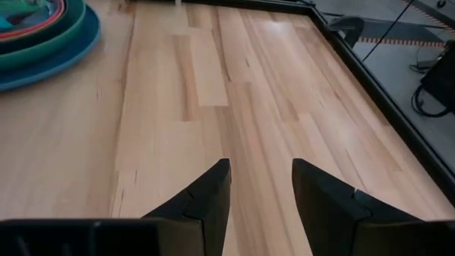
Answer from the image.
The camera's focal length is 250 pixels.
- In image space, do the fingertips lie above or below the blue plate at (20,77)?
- Below.
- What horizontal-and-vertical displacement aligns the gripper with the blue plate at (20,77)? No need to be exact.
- Left 0.26 m, up 0.01 m.
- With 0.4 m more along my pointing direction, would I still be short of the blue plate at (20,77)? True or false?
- False.
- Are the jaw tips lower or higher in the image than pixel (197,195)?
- Higher.
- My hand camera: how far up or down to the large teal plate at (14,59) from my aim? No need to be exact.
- Up 0.03 m.
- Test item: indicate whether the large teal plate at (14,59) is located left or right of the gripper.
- Left.
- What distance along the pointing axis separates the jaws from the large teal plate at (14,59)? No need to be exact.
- 0.18 m.
